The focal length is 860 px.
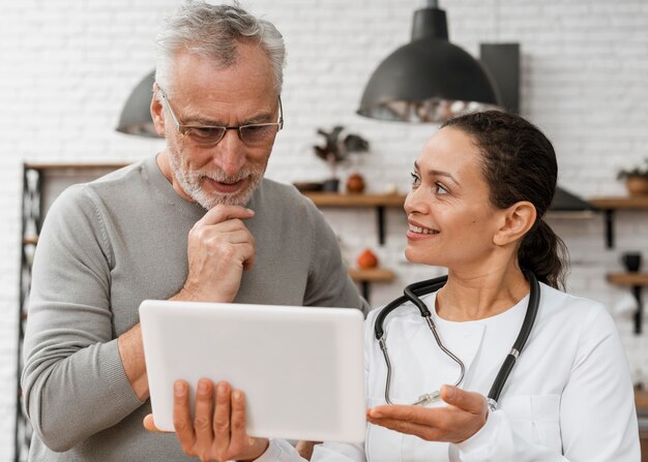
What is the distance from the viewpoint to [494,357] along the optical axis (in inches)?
61.9

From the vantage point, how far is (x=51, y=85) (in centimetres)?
537

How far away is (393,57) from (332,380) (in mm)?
2226

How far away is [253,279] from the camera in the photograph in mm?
1849

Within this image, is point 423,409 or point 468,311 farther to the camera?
point 468,311

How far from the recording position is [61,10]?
5.38m

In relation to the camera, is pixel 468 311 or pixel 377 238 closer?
pixel 468 311

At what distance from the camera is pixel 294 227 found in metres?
1.97

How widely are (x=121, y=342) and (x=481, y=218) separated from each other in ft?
2.31

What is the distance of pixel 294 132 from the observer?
5324mm

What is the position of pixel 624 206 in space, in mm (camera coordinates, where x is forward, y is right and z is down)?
(5047, 1765, -146)

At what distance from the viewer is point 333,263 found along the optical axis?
2055 mm

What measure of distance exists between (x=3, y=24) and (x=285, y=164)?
1974mm

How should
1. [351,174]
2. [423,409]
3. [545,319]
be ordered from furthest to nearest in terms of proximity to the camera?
[351,174] → [545,319] → [423,409]

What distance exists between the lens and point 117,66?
5.36 m

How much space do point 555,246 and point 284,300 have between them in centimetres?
59

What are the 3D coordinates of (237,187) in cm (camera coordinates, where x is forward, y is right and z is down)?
(171, -17, -9)

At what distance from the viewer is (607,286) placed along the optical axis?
5.24 meters

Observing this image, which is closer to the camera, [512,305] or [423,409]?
[423,409]

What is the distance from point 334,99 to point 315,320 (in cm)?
426

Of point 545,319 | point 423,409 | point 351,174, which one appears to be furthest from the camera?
point 351,174

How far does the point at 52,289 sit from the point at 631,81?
14.8 ft

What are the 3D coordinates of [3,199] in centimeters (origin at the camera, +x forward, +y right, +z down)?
(538, -201, -19)
